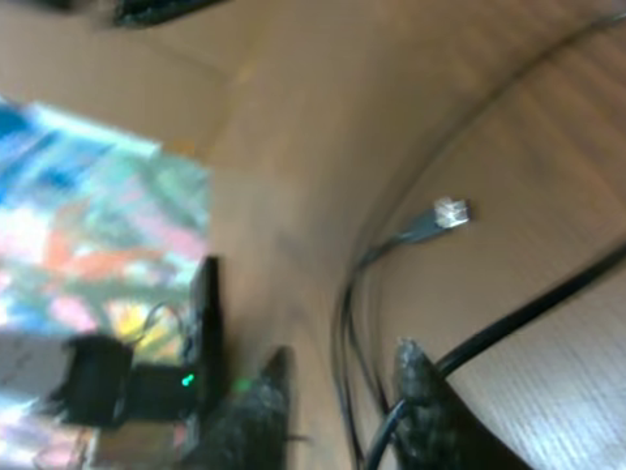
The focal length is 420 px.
Along the camera's viewing axis, the spot at (415,114) is 26.9 centimeters out.
The spot at (170,264) has a depth from the camera of 113.7 centimeters.
The estimated depth of the spot at (223,24) from the camera is 77.0 centimeters.
Along the camera's viewing axis, the spot at (37,278) is 109.1 centimeters out.
The distance from the camera to the spot at (324,129) is 39.8 centimeters.
The spot at (21,86) sits 80.0 centimeters from the camera.
Measured point to point, the spot at (170,264) and the spot at (223,24) are 62.5 centimeters apart.
